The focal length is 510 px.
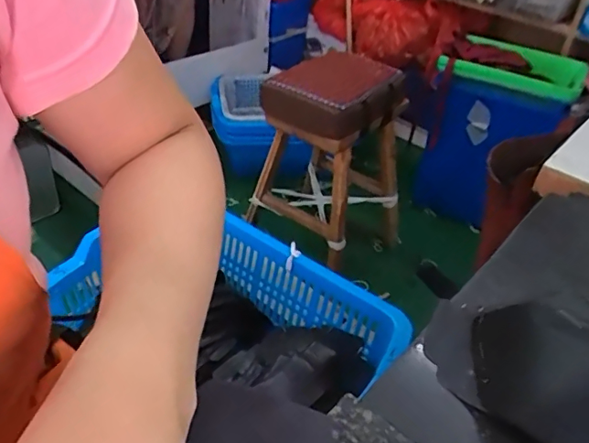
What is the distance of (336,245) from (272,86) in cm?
43.4

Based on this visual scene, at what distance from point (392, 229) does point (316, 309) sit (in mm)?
730

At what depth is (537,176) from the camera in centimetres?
58.3

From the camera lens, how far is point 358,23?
2030 mm

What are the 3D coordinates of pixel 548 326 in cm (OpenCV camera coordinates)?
(14.3, 5.9, 29.0)

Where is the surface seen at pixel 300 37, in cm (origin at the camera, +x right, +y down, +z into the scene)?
(2.6, -80.0, 224.7)

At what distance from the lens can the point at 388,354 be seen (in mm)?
787

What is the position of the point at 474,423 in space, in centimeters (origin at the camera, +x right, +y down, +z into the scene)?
(9.9, 11.2, 28.5)

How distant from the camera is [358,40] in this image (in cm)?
204.2

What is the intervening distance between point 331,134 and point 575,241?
67.1 cm

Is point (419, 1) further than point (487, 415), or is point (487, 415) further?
point (419, 1)

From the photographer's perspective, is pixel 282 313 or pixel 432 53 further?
pixel 432 53

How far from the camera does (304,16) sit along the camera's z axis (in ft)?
7.038

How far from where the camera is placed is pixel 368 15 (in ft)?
6.569

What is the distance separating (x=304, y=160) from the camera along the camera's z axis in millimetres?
1704

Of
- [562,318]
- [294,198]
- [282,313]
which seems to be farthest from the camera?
[294,198]

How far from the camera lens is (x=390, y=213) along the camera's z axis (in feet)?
5.150

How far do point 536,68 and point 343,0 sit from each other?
0.901 meters

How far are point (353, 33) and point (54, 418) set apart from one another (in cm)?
207.1

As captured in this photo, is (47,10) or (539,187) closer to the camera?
(47,10)

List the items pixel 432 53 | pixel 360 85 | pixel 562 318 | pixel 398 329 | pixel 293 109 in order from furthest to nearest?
pixel 432 53
pixel 360 85
pixel 293 109
pixel 398 329
pixel 562 318

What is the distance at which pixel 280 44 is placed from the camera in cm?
220.5

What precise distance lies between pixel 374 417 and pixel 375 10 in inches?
76.36
